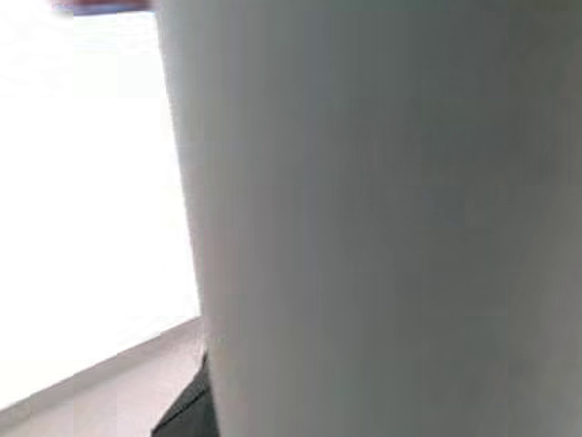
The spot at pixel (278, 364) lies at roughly two inches from the camera.
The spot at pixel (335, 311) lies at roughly two inches from the camera.
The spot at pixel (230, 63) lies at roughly two inches from the camera.
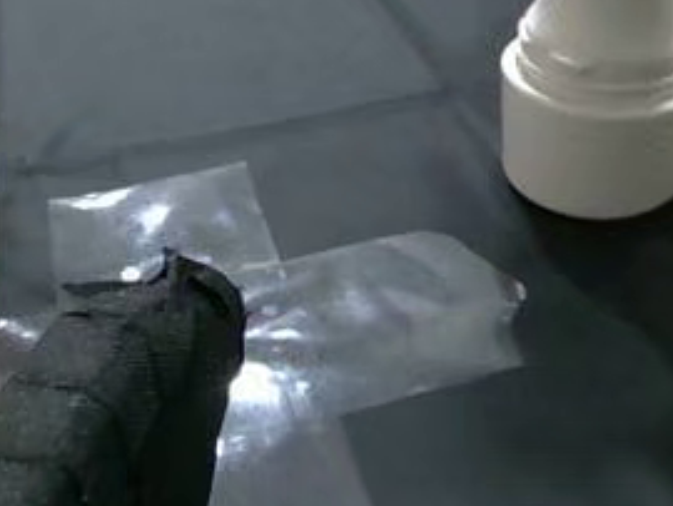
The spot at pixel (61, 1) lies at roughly sixteen inches from the camera.
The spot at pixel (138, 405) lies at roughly three inches from the camera.
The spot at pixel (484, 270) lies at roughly eleven inches from the camera.
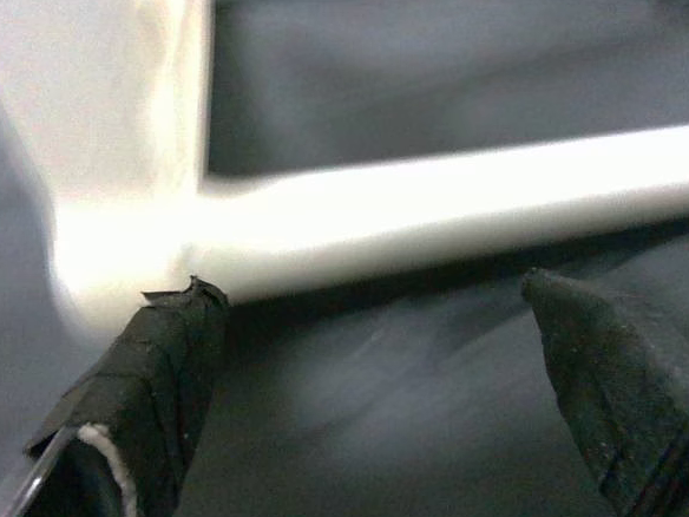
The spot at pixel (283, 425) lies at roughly five inches from the camera.
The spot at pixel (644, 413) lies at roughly three inches from the camera.
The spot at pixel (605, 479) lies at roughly three inches from the camera.
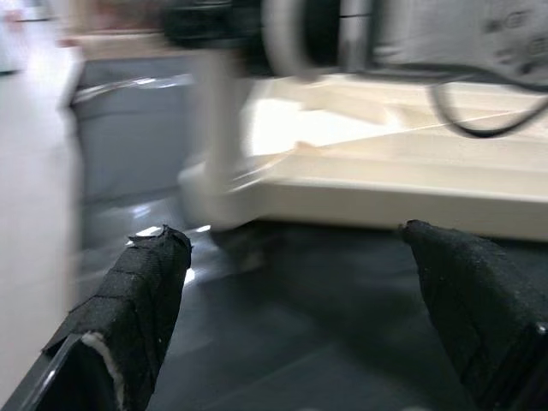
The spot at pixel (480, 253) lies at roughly three inches from the camera.
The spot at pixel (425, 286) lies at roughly four inches from the camera.
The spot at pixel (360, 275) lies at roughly nine inches from the camera.
